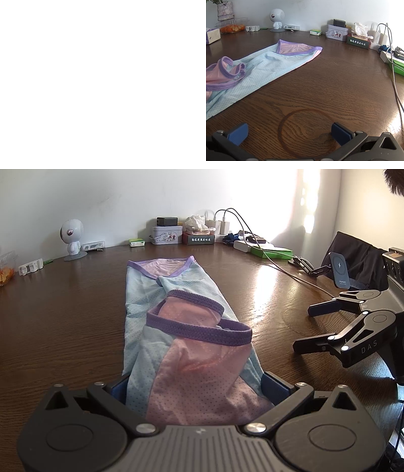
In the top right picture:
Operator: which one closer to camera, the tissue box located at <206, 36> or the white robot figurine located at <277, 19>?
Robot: The tissue box
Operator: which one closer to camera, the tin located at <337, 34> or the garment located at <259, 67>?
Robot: The garment
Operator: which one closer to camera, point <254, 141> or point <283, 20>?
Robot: Point <254, 141>
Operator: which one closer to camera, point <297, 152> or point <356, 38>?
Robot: Point <297, 152>
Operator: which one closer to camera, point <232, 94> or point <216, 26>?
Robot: Point <232, 94>
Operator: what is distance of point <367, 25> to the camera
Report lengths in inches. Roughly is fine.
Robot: Roughly 22 in
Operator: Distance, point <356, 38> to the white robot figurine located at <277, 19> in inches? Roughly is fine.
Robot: Roughly 16 in
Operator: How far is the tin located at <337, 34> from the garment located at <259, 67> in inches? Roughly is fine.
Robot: Roughly 18 in
